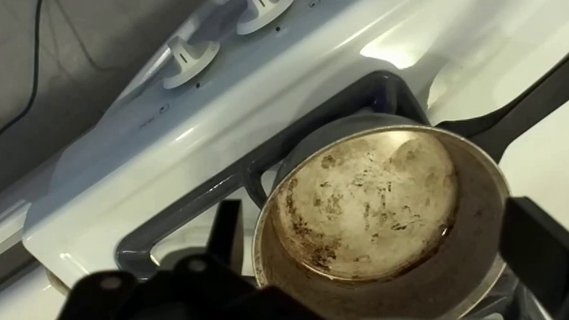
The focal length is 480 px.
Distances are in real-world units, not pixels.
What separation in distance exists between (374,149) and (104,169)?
0.197 meters

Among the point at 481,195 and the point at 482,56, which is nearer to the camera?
the point at 481,195

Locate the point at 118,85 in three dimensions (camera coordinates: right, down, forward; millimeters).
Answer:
(-436, -195, 1264)

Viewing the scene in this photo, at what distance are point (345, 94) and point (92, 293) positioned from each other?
0.262 m

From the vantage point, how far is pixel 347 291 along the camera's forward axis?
35.5 centimetres

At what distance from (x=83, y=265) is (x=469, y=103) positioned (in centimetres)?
32.4

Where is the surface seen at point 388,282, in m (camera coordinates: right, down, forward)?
(0.078, 0.091, 0.360)

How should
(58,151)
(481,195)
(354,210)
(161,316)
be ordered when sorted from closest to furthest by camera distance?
(161,316) → (481,195) → (354,210) → (58,151)

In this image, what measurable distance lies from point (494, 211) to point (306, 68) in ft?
0.503

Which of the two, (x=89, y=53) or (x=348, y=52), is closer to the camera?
(x=348, y=52)

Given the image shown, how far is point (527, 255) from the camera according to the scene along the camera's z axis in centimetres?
14.5

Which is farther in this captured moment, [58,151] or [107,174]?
[58,151]

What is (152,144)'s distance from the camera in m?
0.342

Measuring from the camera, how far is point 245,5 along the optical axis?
1.326 ft

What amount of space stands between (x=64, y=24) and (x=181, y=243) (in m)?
1.019

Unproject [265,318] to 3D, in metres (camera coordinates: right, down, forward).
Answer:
(-0.004, 0.029, 0.089)

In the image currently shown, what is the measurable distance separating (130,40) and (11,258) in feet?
2.969

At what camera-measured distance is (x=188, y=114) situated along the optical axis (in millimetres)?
341

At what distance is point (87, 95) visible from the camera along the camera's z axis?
4.175 feet

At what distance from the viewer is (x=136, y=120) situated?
0.390m

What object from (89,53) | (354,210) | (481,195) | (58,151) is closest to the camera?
(481,195)

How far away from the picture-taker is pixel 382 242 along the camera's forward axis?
1.158ft

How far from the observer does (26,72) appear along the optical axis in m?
1.245
